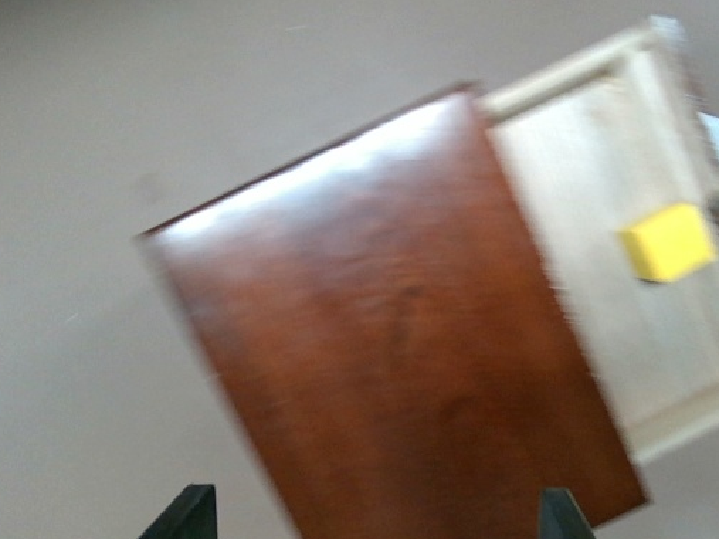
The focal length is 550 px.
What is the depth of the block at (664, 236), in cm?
45.3
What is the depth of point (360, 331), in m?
0.394
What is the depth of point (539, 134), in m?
0.467
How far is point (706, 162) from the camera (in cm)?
42.2
